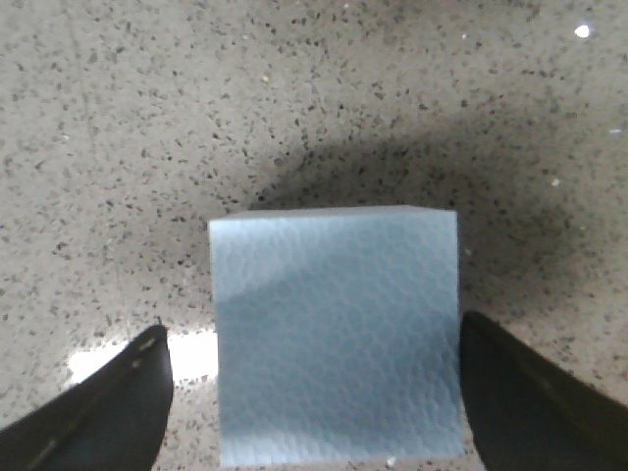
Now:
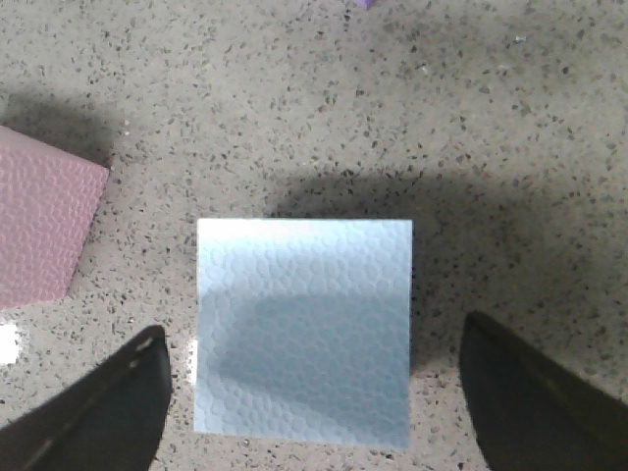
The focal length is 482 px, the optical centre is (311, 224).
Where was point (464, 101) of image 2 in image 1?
out of view
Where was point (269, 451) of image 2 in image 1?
out of view
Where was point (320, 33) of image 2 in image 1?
out of view
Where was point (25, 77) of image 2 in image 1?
out of view
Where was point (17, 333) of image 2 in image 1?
out of view
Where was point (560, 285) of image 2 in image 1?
out of view
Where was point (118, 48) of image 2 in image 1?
out of view
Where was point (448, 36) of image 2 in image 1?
out of view
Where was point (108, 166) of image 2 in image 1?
out of view
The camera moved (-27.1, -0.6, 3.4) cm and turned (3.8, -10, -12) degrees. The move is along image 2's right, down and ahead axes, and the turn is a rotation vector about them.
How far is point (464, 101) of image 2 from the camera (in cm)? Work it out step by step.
In image 1: out of view, so can't triangulate
Depth by eye ~ 18.4 cm
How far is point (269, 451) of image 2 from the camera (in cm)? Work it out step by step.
In image 1: out of view, so can't triangulate
Depth by eye ~ 19.4 cm
